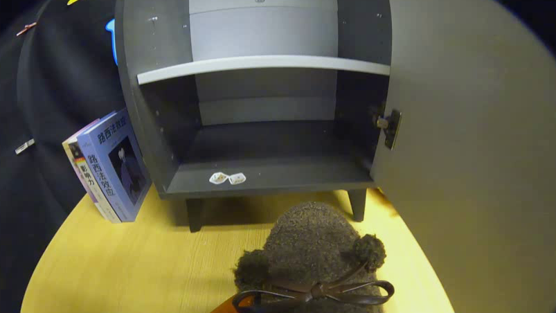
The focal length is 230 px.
Operator: Checking: how far is the surface at [433, 278] from my camera right now?
Robot: 264mm
Operator: distance from camera to the surface at [124, 134]?
Robot: 421mm
Operator: Hey, which is nearer the camera, the surface at [399, 212] or the surface at [179, 260]?
Robot: the surface at [399, 212]
Operator: If I drew a straight line from the surface at [124, 134] to the surface at [330, 40], how long would it be?
Robot: 534mm
Operator: How far away does the surface at [156, 206] sit from the point where this was shot?
Robot: 453mm
Operator: Camera-wise, the surface at [330, 40] or the surface at [154, 124], which is closer?
Robot: the surface at [154, 124]
